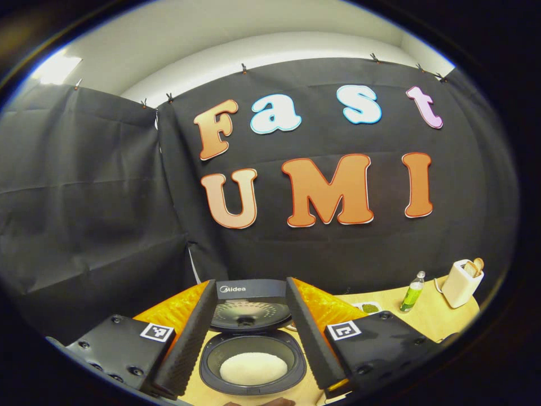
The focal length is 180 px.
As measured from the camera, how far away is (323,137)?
26.19 inches

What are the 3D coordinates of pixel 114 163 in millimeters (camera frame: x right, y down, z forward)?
(-731, -224, 598)

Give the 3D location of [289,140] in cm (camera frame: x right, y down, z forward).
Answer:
(8.8, -29.8, 71.9)

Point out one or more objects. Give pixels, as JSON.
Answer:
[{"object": "rice cooker", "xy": [252, 361]}]

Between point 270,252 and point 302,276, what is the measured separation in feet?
0.653

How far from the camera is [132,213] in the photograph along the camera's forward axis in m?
0.664

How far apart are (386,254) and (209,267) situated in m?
0.992

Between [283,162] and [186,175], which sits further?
[186,175]

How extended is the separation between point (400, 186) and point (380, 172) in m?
0.107

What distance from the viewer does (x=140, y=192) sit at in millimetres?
742

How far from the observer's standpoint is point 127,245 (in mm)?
588

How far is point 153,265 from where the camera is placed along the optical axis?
0.705 meters

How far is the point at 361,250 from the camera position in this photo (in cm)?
64.3

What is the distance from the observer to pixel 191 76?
941mm

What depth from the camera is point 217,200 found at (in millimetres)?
894

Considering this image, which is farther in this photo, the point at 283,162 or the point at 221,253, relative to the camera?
the point at 221,253

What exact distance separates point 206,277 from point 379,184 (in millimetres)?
1128

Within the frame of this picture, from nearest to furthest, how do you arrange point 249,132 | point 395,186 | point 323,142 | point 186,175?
point 395,186, point 323,142, point 249,132, point 186,175
